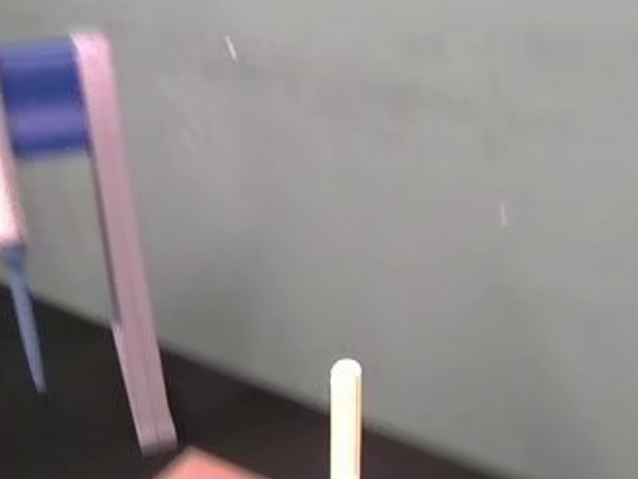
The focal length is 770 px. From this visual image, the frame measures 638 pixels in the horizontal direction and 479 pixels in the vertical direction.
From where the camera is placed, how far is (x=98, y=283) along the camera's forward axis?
3.761 ft

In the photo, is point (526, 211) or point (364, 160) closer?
point (526, 211)

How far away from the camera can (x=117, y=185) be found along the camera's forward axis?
494mm

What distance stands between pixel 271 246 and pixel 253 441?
1.330 ft

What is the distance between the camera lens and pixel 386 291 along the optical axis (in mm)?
852

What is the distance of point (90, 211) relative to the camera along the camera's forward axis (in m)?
1.087

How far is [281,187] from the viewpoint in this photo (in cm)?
87.7

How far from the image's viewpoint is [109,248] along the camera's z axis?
0.504 meters

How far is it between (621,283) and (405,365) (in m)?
0.268

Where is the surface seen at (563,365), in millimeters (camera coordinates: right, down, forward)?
(241, 125, 763)

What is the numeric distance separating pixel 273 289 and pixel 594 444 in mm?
404

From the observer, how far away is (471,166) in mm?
739

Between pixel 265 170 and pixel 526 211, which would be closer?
pixel 526 211

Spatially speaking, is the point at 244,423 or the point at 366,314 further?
the point at 366,314

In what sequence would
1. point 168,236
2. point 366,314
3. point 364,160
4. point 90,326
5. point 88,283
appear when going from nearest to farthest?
point 90,326, point 364,160, point 366,314, point 168,236, point 88,283

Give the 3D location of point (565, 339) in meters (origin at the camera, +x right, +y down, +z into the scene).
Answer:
(0.239, 0.098, 0.751)

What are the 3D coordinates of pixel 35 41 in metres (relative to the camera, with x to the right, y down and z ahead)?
(-0.380, -0.265, 1.019)

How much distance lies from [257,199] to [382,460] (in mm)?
447

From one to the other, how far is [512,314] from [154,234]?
49.6 centimetres

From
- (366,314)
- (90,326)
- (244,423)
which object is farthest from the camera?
(366,314)

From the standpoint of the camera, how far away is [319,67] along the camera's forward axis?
31.11 inches

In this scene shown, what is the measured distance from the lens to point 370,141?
791mm

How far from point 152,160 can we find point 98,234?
18.8cm
